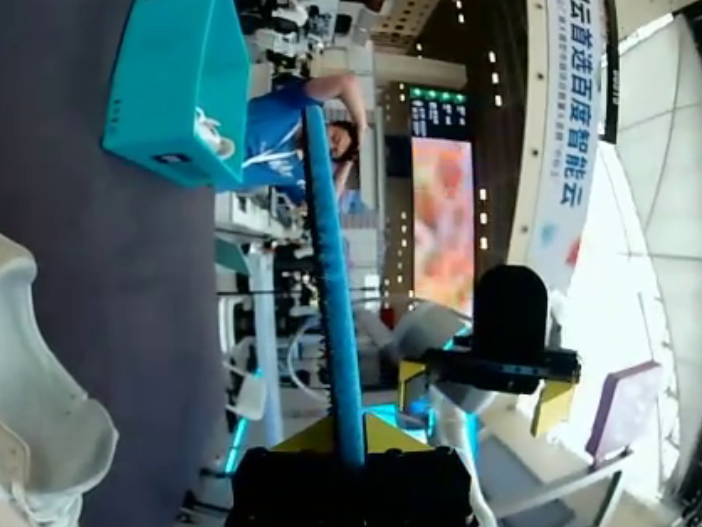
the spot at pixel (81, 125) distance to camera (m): 0.312
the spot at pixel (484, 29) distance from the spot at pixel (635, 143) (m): 3.587
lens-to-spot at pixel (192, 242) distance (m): 0.797
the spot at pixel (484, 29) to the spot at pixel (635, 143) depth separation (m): 1.446
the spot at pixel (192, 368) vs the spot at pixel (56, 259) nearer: spot at pixel (56, 259)
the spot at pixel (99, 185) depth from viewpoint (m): 0.377
